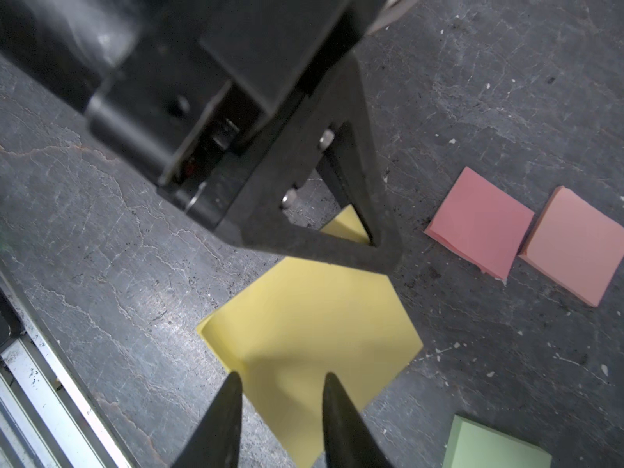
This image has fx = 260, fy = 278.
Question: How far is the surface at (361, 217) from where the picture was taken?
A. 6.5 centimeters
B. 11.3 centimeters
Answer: B

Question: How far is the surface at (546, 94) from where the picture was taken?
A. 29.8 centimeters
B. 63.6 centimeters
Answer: A

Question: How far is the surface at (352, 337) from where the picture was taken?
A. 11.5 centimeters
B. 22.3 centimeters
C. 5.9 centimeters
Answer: A

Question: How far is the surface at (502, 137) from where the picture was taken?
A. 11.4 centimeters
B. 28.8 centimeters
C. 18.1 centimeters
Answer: B

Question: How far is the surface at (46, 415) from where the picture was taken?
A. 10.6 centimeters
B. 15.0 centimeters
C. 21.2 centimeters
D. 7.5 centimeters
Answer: C

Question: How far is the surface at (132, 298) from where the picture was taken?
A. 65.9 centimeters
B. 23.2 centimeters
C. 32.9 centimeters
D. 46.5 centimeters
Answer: B

